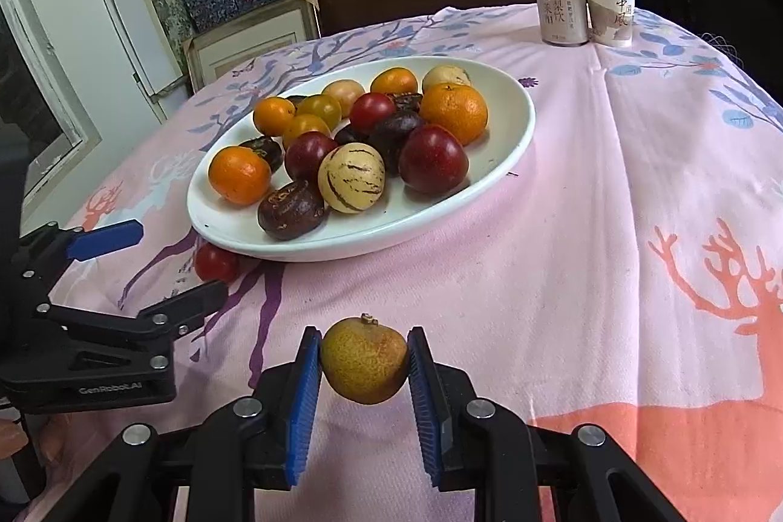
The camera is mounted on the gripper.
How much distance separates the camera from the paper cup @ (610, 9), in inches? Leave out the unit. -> 11.7
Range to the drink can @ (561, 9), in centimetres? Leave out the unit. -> 32.9
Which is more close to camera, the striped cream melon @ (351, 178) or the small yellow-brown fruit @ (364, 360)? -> small yellow-brown fruit
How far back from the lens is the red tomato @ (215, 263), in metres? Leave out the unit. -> 0.214
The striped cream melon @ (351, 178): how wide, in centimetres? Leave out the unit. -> 3.9
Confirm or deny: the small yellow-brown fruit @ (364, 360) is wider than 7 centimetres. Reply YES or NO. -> NO
